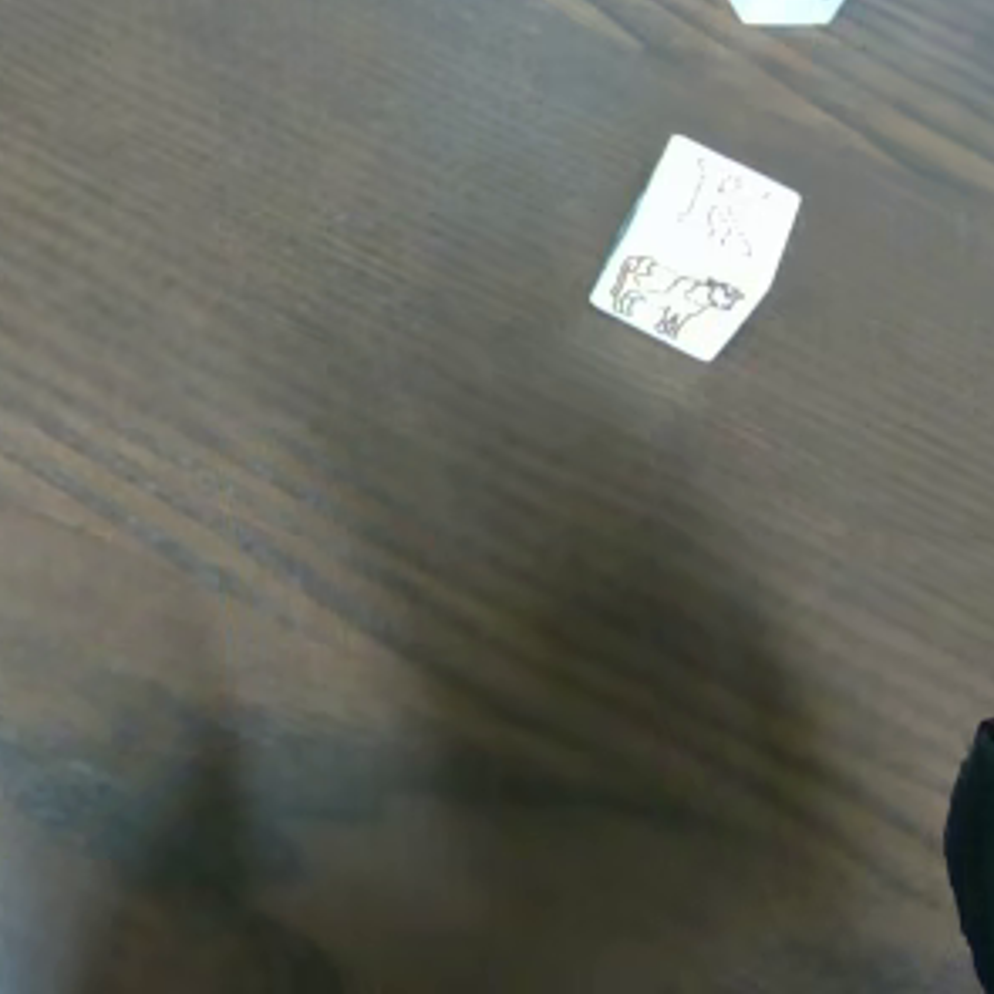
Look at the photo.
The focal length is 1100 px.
the plain cube at [695, 251] est. width = 3.2 cm
